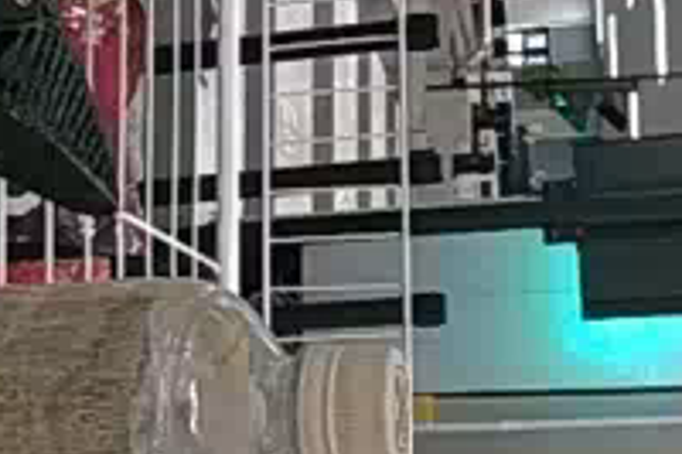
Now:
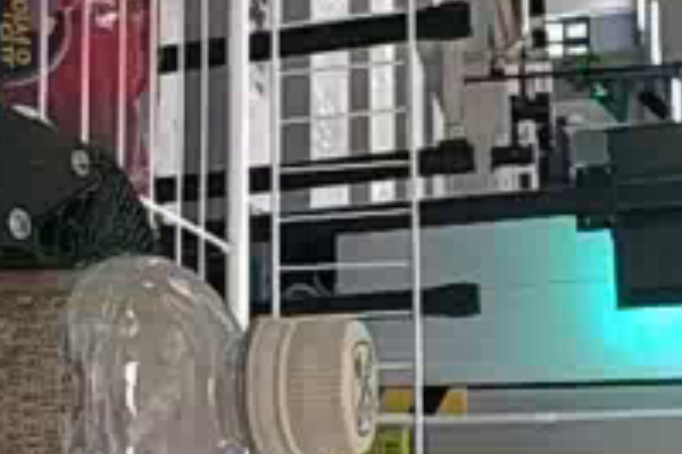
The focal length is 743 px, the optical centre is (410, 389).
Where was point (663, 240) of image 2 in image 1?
[627, 254]
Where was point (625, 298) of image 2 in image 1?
[589, 309]
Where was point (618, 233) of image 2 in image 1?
[584, 246]
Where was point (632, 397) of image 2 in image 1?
[594, 406]
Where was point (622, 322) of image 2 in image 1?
[584, 332]
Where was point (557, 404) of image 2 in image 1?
[521, 412]
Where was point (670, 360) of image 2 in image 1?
[630, 369]
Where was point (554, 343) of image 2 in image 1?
[518, 351]
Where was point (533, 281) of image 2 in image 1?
[498, 290]
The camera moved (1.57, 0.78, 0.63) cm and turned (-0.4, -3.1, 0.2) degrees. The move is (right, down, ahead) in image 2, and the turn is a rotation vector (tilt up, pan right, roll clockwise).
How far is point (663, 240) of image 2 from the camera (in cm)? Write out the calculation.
Match in image 1: (627, 254)
Lens distortion: small
With the camera's turn undone = (627, 254) rotated by (0.4, 3.1, -0.2) degrees = (671, 245)
Parallax in x = 671 - 663 = 8 px, too small to triangulate
Depth by eye ≈ 128.5 cm
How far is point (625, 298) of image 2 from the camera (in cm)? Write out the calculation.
Match in image 1: (589, 309)
Lens distortion: small
With the camera's turn undone = (589, 309) rotated by (0.4, 3.1, -0.2) degrees = (632, 302)
Parallax in x = 632 - 625 = 7 px, too small to triangulate
Depth by eye ≈ 134.3 cm
